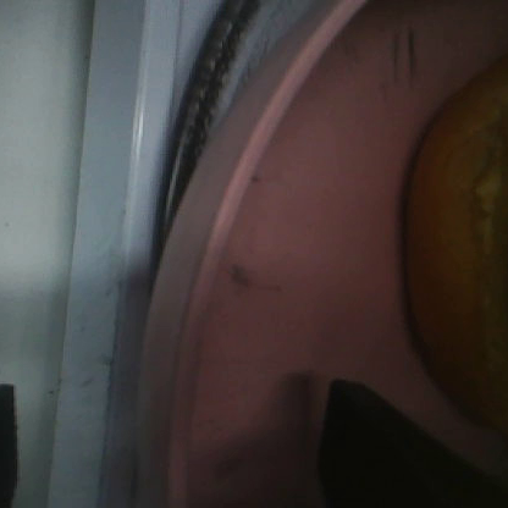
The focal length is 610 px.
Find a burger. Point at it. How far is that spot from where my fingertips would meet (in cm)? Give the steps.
Where the fingertips would meet: pixel (170, 427), depth: about 12.0 cm
Burger: pixel (481, 244), depth: about 14.4 cm
Ahead = object depth - fingertip depth = 14.4 - 12.0 = 2.4 cm
Right of the fingertips: about 7.3 cm
Down from the fingertips: about -3.7 cm
Straight-line distance = sqrt(ahead^2 + right^2 + down^2) = sqrt(2.4^2 + 7.3^2 + (-3.7)^2) = 8.5 cm
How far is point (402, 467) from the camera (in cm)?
8.9
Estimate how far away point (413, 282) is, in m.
0.162
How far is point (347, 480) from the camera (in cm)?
11.0
